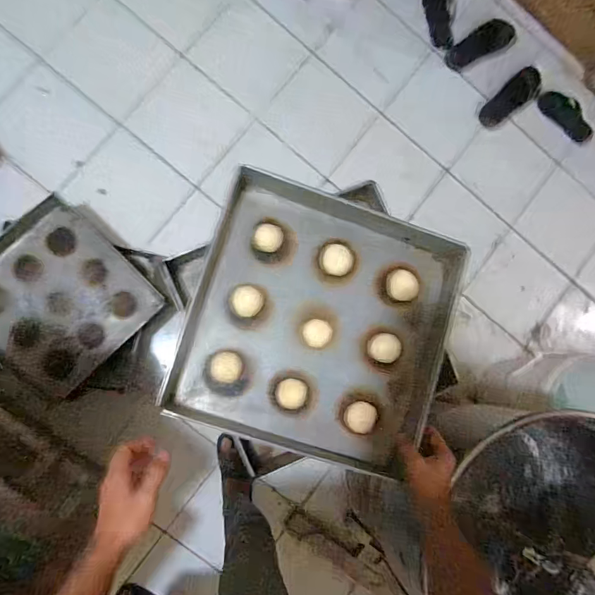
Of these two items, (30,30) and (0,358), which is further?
(30,30)

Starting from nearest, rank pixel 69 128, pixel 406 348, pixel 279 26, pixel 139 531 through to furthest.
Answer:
pixel 139 531, pixel 406 348, pixel 69 128, pixel 279 26

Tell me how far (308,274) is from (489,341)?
3.295 feet

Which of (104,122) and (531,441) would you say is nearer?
(531,441)

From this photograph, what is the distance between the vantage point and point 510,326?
1.539 meters

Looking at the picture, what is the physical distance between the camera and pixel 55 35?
1.433 metres

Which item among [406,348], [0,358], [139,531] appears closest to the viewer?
[139,531]

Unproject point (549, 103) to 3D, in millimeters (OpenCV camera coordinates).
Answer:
(921, -693, 1625)

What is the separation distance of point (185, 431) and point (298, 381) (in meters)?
0.700

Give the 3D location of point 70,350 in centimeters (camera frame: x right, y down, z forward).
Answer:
(-62.2, 15.3, 112.3)

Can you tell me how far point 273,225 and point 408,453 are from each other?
17.40 inches

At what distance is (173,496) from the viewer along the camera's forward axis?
48.52 inches

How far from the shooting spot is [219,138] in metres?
1.408

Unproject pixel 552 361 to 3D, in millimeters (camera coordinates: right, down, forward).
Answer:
(731, 193, 1192)

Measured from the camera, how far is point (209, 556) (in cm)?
118.0

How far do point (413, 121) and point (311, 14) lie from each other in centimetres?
50.4

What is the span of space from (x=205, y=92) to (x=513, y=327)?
1344mm

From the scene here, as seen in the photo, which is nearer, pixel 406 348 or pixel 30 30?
pixel 406 348

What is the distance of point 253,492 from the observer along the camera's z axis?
1256 mm

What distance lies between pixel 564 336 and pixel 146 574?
1655 millimetres

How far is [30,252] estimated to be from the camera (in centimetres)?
115.5

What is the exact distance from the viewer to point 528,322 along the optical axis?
4.948ft

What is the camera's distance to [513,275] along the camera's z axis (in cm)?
150.7
